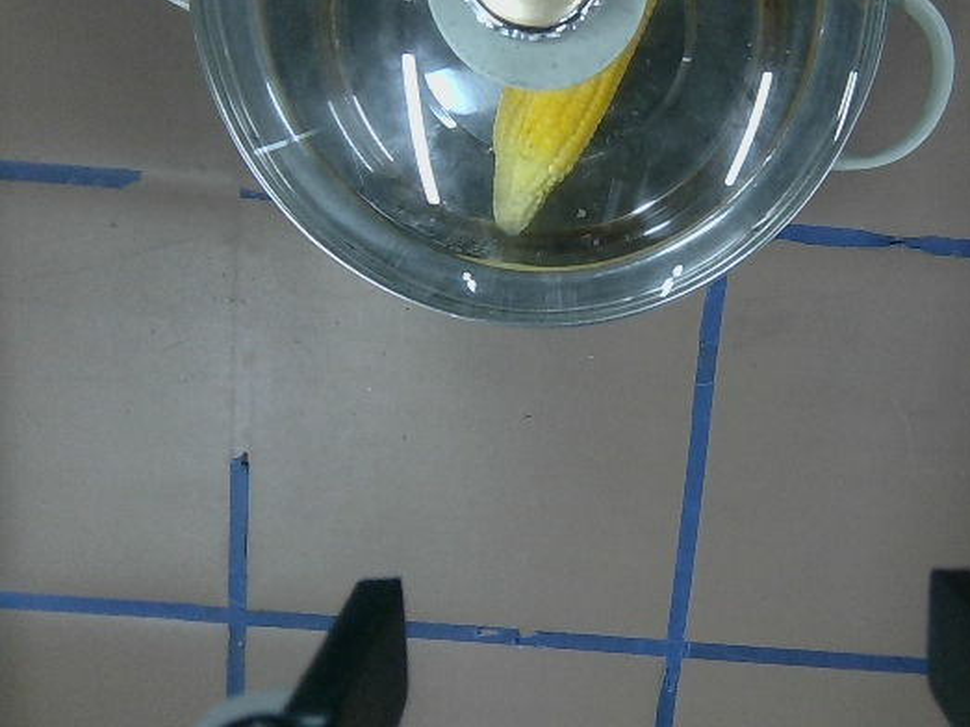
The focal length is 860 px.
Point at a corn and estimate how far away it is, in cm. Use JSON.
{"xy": [546, 128], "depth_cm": 35.0}
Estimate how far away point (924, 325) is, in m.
0.46
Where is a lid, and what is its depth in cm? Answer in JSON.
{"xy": [538, 76], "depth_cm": 27.1}
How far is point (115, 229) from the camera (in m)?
0.44
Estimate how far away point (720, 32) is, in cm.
39.4
